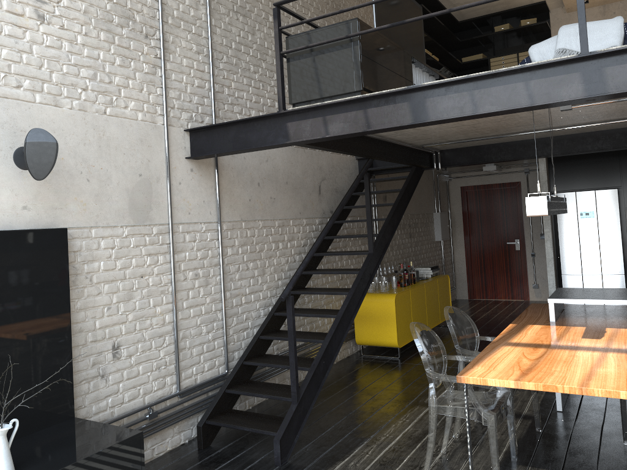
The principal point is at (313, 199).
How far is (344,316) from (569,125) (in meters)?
2.90

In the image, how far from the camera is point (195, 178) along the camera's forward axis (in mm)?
4562

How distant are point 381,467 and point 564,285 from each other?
447 cm

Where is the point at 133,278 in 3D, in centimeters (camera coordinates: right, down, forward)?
(-131, 58, 394)

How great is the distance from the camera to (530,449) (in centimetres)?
377

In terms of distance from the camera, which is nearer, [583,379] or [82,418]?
[583,379]

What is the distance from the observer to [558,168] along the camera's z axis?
710cm

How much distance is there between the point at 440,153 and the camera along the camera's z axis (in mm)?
6720

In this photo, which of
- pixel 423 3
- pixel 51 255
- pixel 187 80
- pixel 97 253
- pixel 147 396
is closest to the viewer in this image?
pixel 51 255

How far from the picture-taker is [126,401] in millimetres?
3801

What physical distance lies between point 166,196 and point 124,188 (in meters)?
0.41

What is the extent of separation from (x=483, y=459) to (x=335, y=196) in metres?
3.62

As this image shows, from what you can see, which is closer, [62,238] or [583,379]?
[583,379]

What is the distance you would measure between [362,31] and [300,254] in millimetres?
2866

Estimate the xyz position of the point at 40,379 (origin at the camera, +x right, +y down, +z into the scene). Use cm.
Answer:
(-160, 106, 318)

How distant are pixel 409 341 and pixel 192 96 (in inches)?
158

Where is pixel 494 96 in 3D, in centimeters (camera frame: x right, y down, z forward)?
(109, -62, 327)

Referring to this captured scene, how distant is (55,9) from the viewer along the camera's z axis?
3.56m

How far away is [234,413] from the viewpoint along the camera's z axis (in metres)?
4.27

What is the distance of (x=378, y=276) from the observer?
7.55 m

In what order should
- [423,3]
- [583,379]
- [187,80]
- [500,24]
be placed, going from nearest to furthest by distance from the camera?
[583,379], [187,80], [423,3], [500,24]

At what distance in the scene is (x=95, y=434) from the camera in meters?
3.04
